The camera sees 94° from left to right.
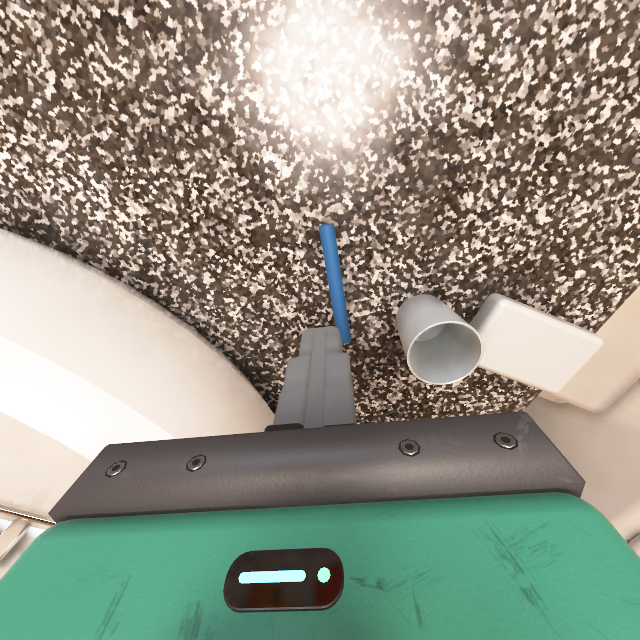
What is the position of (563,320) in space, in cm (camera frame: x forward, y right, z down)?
(31.7, 26.0, 0.1)

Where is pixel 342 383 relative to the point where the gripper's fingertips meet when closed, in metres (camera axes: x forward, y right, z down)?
(-0.052, 0.007, 0.011)

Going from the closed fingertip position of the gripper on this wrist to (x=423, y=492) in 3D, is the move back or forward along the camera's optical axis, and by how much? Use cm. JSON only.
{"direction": "back", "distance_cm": 10.7}

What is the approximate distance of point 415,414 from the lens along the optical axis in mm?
395

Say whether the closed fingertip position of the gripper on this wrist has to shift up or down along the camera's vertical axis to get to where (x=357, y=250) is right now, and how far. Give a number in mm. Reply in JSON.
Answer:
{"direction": "up", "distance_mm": 84}

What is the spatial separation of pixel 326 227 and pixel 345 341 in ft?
0.41

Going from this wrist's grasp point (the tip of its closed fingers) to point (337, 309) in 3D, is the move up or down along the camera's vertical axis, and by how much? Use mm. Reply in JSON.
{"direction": "up", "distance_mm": 24}

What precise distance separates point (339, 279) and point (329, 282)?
1.1cm

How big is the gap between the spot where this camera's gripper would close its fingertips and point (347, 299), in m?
0.17

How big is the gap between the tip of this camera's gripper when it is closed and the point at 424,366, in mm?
170

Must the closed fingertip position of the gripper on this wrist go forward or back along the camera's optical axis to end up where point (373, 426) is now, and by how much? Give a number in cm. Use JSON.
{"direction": "back", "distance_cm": 9.0}

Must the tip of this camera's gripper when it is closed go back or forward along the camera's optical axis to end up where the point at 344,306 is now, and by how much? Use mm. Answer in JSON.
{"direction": "forward", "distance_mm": 155}

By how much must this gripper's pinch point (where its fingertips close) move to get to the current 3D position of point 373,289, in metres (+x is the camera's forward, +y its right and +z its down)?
(0.158, 0.057, -0.046)

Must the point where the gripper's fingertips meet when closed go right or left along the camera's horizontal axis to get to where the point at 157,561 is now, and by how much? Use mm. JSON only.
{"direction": "left", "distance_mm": 30}

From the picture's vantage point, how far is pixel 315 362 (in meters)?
0.13

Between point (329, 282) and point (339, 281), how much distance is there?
0.01 m

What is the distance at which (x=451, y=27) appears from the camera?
230 millimetres

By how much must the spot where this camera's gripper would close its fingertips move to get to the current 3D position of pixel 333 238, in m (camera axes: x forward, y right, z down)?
(0.124, 0.012, -0.092)

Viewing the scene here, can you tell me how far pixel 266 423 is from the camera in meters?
0.34

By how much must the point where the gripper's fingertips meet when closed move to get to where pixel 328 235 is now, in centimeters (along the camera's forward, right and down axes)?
(12.1, 0.7, -9.4)
